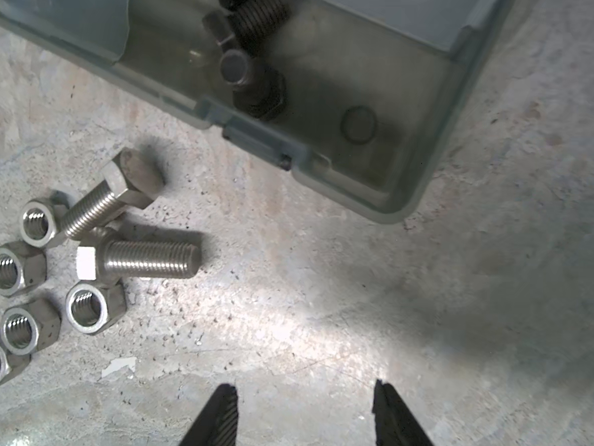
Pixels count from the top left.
[request] Which of pixel (416, 67) and pixel (76, 349) is at the front, depth-wise?
[reply] Pixel (416, 67).
[request] Where along the depth axis is pixel (385, 170), counting from the camera? No need to be exact. Write numbers in words.
[reply] Fourteen centimetres.
[request] I want to know how far pixel (63, 86) is from the camera. No need to be exact. Write numbers in words.
[reply] Seventeen centimetres.
